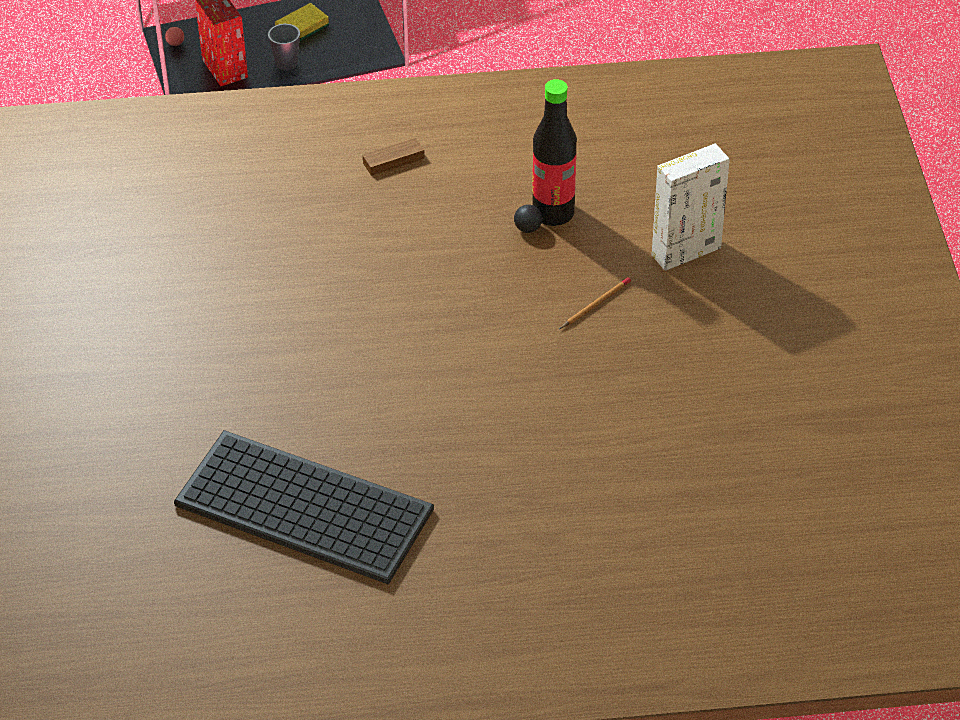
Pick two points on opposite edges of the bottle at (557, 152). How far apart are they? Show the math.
Real size ≈ 5.8 cm
Opposite edges: (533, 152), (575, 152)
Size in pixels = 575 - 533 = 42 px
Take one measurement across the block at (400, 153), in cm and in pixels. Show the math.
Real size ≈ 8.9 cm
Opposite edges: (365, 165), (422, 147)
Size in pixels = √((422 - 365)² + (165 - 147)²) = 60 px
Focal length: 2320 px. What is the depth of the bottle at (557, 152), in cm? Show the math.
Depth = focal length · real size / size in pixels = 2320 · 5.8 / 42 = 320.4 cm
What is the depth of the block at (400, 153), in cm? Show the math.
Depth = focal length · real size / size in pixels = 2320 · 8.9 / 60 = 344.1 cm
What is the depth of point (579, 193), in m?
3.31
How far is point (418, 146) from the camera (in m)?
3.36
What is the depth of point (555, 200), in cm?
323.3
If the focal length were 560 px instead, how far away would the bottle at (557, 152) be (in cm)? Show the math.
Depth = focal length · real size / size in pixels = 560 · 5.8 / 42 = 77.3 cm
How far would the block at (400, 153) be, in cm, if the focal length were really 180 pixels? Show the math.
Depth = focal length · real size / size in pixels = 180 · 8.9 / 60 = 26.7 cm
